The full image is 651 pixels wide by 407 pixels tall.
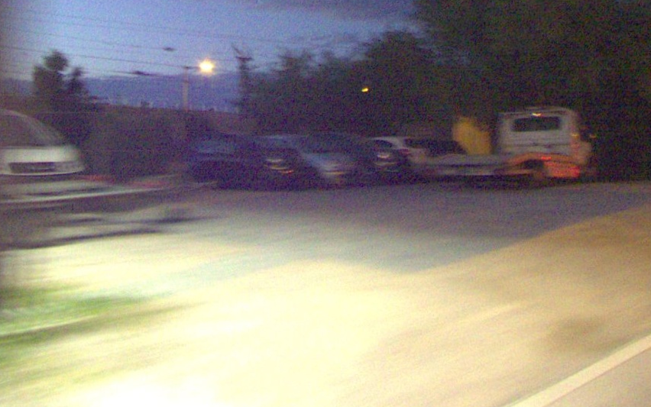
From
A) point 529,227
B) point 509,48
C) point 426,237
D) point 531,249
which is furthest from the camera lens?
point 509,48

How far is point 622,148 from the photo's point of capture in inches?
1309

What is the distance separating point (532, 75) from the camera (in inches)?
1084

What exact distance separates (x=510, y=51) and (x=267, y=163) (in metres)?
12.3

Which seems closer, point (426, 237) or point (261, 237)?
point (261, 237)

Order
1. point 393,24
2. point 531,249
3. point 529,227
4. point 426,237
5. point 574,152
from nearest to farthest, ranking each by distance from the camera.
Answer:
point 531,249 → point 426,237 → point 529,227 → point 574,152 → point 393,24

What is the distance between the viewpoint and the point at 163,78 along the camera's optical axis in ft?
139

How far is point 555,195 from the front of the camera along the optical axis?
62.7ft

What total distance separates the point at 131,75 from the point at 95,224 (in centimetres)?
3085

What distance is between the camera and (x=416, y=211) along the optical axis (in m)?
14.0

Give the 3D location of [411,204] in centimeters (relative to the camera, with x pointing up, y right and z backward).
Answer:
(1, 160, -1558)

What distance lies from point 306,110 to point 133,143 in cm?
718

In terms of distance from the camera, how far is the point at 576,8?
25.0 metres

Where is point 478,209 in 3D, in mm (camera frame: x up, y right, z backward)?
(-68, 2693, -14914)

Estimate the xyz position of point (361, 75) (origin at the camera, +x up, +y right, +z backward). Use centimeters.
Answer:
(449, 127, -2816)

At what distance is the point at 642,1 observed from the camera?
87.0 feet

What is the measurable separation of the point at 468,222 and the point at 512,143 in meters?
12.6

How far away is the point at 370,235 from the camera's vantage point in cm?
1096

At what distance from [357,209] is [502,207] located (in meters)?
3.04

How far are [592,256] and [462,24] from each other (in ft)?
63.2

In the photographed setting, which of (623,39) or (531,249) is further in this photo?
(623,39)

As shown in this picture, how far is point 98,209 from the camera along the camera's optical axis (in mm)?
9947

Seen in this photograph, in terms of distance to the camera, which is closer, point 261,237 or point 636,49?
point 261,237
